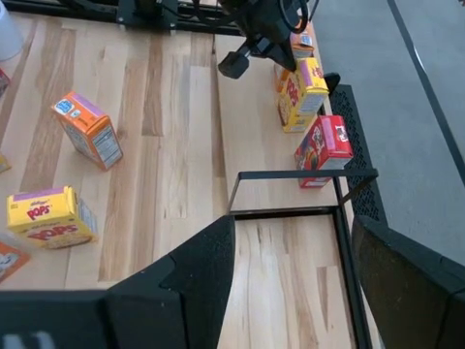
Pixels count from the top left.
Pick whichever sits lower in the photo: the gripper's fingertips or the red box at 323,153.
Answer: the gripper's fingertips
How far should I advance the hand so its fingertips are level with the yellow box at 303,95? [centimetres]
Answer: 43.8 centimetres
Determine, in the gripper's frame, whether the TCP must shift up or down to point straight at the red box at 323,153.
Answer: down
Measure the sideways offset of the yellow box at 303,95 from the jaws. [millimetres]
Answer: right 51 millimetres
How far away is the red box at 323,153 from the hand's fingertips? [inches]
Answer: 15.1 inches
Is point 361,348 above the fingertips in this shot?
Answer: no
